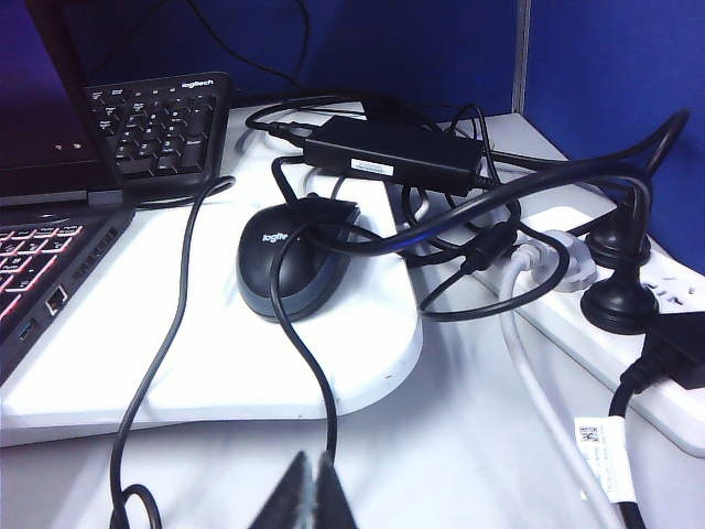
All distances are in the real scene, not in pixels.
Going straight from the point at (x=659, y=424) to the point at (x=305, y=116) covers 42 centimetres.
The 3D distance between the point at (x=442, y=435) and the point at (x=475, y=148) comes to 21 centimetres.
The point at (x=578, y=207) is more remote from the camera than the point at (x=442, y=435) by 17 centimetres.
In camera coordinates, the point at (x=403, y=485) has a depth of 24 centimetres.
